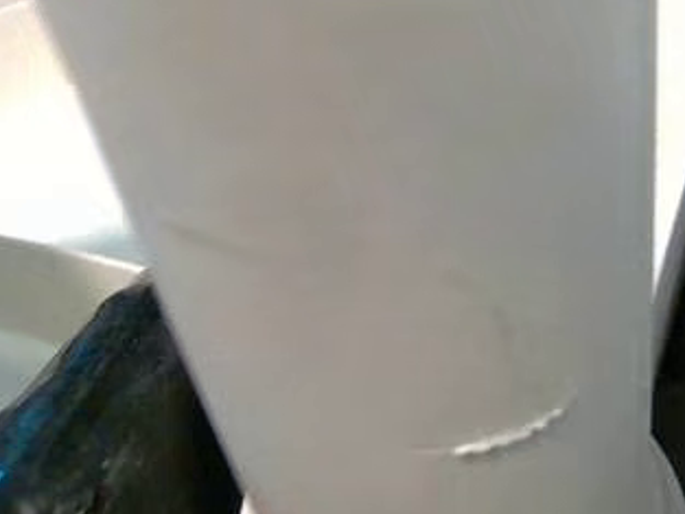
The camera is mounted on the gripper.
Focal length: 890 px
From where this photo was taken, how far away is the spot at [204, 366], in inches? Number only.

2.8

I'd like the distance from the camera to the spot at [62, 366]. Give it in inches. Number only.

2.9

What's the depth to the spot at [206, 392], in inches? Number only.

2.9

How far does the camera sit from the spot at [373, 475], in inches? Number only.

2.5

